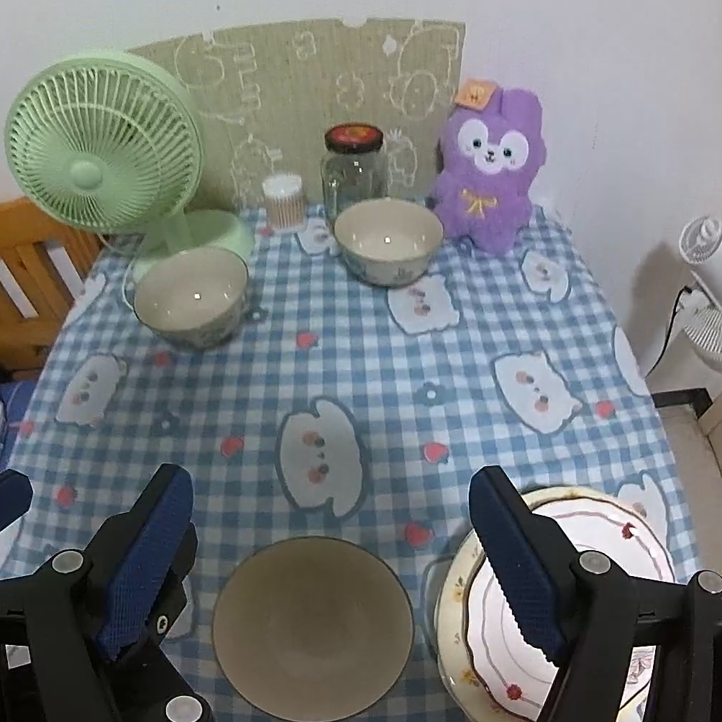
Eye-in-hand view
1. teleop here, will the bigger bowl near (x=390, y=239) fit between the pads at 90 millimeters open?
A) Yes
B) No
B
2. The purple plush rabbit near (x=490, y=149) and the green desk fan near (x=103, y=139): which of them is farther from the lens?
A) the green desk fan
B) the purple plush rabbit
B
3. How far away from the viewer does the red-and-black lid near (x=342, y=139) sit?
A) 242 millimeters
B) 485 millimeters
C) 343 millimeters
B
